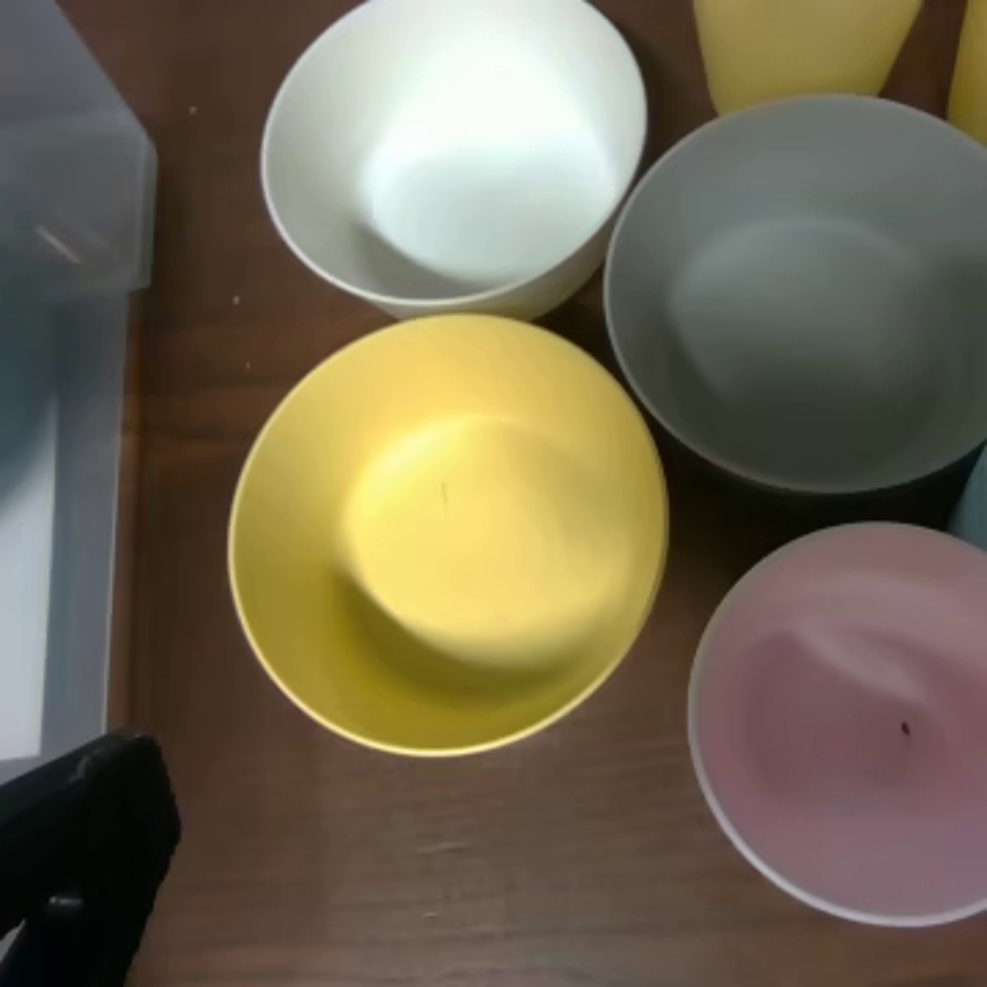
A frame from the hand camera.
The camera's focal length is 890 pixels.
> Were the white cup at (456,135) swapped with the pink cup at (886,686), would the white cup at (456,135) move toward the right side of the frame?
Yes.
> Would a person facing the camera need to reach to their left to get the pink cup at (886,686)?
Yes.
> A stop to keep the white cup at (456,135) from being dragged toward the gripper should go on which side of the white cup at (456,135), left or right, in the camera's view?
Right.
